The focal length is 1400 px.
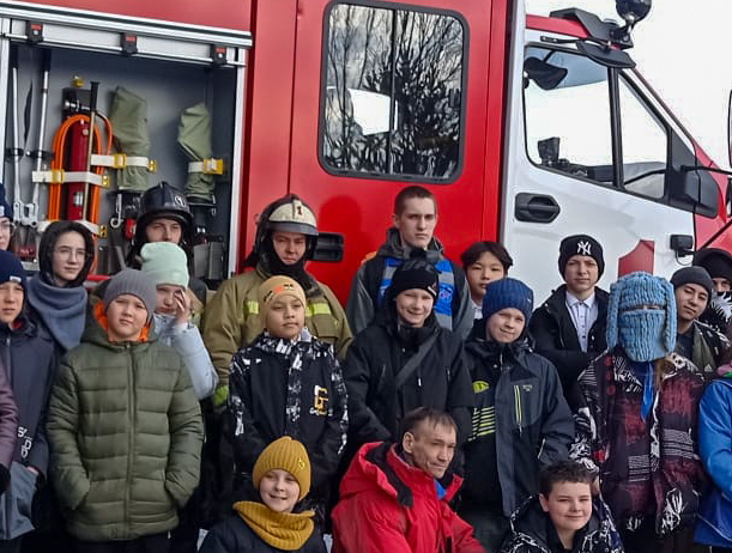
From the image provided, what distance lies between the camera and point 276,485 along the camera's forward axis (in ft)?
15.8

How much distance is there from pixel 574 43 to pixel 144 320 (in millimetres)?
3521

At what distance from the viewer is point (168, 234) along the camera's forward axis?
5942 mm

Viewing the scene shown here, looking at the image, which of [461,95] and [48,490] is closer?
[48,490]

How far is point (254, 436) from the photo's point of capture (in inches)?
206

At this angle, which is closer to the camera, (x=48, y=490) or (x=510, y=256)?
(x=48, y=490)

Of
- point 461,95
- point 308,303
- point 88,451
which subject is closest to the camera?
point 88,451

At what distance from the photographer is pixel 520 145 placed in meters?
7.35

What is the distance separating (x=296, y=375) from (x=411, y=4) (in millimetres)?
2459

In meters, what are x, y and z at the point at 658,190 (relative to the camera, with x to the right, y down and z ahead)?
(1.59, -0.47, 7.96)

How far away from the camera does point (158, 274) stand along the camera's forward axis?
5.37 m

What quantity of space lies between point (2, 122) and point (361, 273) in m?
1.72

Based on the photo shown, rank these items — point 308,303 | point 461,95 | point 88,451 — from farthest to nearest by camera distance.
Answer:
point 461,95 → point 308,303 → point 88,451

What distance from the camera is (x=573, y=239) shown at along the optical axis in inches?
250

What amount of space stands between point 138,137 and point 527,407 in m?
2.19

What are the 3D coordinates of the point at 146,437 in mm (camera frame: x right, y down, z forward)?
(-783, 577, 4969)

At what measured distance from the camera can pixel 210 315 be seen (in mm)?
5889

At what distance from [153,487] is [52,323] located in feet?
2.48

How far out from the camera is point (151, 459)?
4.98 meters

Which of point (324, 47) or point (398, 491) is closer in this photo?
point (398, 491)

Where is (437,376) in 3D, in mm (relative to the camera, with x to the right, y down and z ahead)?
(279, 397, 5640)

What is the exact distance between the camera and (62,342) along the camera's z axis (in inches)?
205

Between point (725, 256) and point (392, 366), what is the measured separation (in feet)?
8.40
